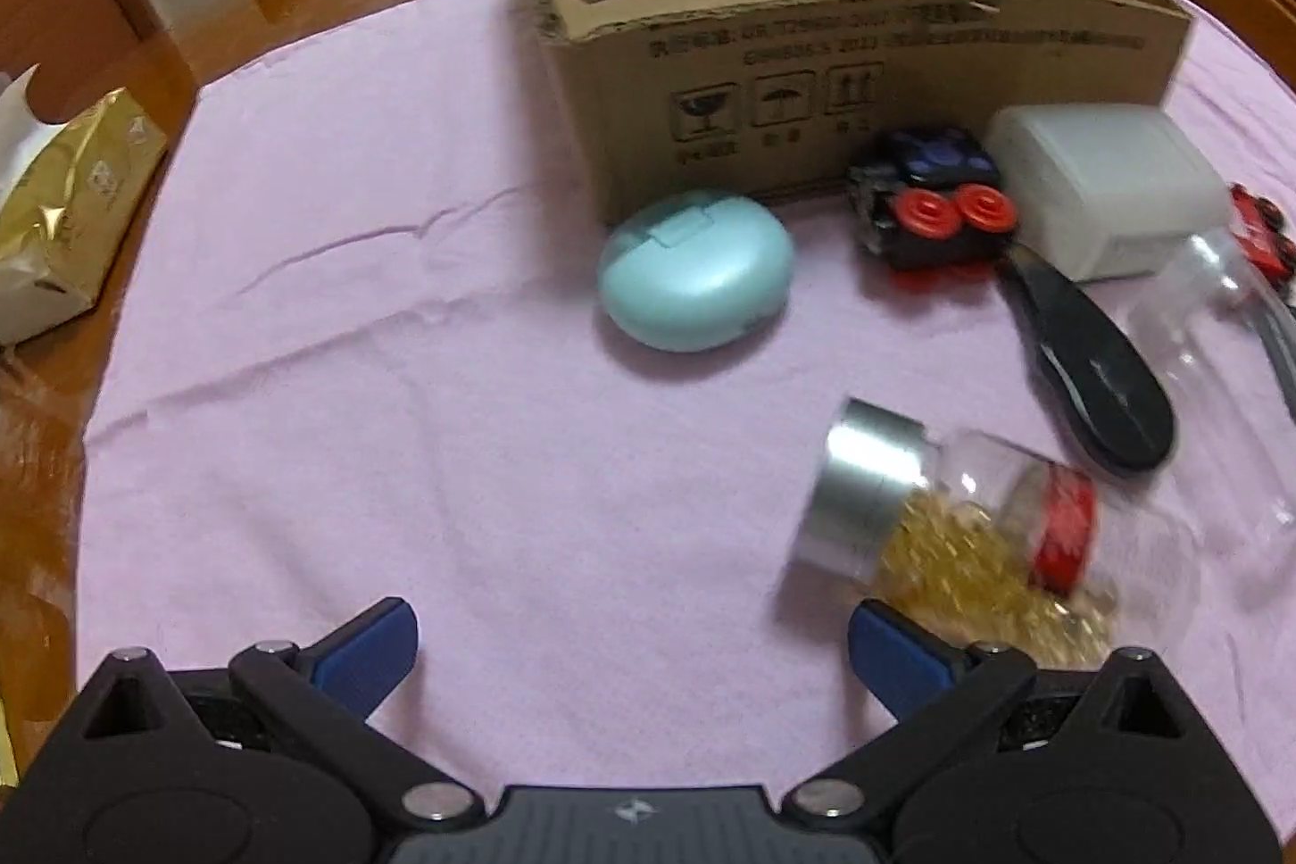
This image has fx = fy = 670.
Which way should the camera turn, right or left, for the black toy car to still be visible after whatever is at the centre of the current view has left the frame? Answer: right
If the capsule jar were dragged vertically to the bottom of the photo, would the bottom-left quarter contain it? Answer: no
